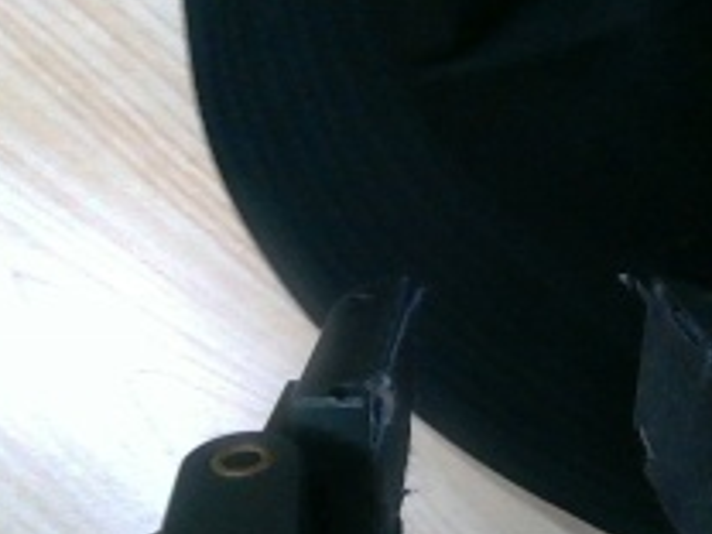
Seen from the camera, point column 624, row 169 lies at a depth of 0.21 meters.
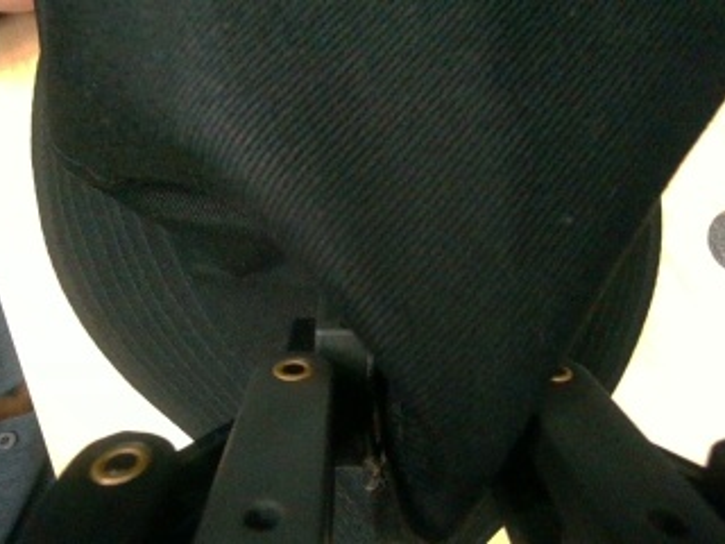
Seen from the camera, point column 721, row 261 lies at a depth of 0.36 meters.
